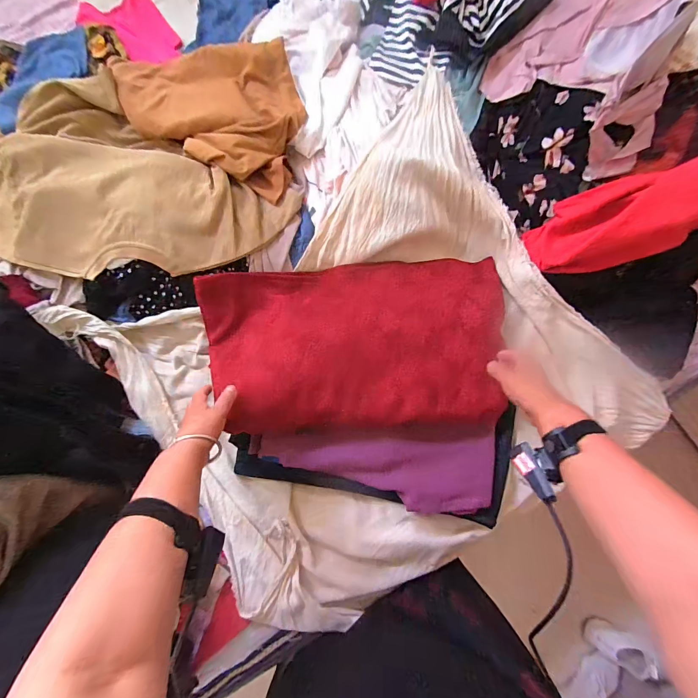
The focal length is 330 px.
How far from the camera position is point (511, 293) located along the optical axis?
640 millimetres

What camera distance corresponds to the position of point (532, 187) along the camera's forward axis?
2.079 feet

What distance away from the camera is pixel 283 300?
2.011ft

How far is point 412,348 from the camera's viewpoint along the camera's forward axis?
1.893ft

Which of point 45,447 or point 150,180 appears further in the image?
point 150,180

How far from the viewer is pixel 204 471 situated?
62.1 cm

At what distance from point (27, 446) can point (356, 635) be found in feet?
2.135

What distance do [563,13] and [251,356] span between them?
87.8cm

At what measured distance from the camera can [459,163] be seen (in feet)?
2.079

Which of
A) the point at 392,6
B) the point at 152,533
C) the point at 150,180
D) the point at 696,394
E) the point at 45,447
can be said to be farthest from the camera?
the point at 696,394

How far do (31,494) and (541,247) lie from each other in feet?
3.087

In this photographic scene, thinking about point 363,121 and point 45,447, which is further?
point 363,121

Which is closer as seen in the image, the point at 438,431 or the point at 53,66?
the point at 438,431

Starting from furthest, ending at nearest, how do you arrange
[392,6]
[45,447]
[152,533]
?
[392,6] → [45,447] → [152,533]

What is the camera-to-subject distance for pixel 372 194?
0.612 m

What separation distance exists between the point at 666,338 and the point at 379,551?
2.303 feet

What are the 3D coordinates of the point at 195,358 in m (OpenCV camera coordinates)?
(-0.308, 0.018, 0.658)

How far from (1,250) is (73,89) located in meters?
0.369

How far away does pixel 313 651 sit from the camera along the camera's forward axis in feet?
2.015

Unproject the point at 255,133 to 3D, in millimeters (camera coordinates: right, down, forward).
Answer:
(-177, -409, 622)

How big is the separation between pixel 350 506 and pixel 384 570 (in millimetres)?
133

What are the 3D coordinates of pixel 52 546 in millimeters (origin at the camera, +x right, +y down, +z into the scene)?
(-487, 324, 537)

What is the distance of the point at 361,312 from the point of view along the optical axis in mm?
596
